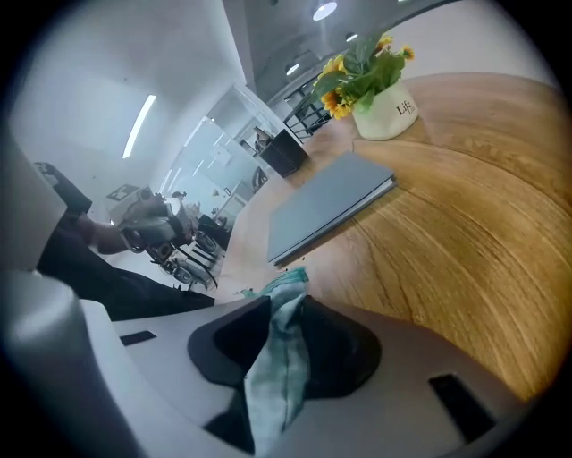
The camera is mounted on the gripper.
For this image, determine the depth of point column 377, row 135. Answer in m. No need to be exact. Return JSON.
=> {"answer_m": 0.2}
i need the depth for point column 192, row 140
Answer in m. No need to be exact. Return JSON.
=> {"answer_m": 2.3}
Which object has the greater depth, point column 230, row 195 or point column 365, row 128? Return JSON.
=> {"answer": "point column 230, row 195"}
